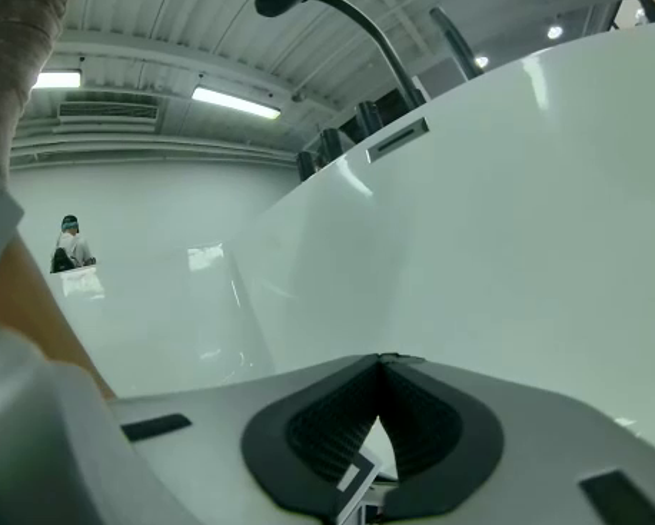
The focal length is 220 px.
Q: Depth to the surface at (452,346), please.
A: 27 cm
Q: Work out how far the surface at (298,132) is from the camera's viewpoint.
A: 376 cm
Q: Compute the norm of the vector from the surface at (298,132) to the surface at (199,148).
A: 179 cm
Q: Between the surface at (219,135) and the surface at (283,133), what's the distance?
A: 114 cm
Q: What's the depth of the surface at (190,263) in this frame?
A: 74 cm
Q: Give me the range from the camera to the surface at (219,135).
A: 325 cm
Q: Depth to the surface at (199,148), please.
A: 288 cm
